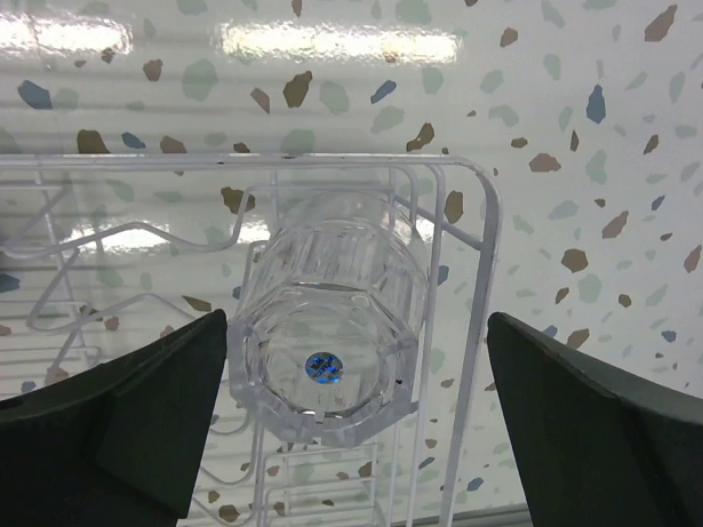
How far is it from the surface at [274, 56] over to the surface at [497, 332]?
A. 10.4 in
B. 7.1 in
B
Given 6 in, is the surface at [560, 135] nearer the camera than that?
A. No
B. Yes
A
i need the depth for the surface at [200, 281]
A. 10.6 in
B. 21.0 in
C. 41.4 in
A
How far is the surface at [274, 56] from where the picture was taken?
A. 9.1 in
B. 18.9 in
A
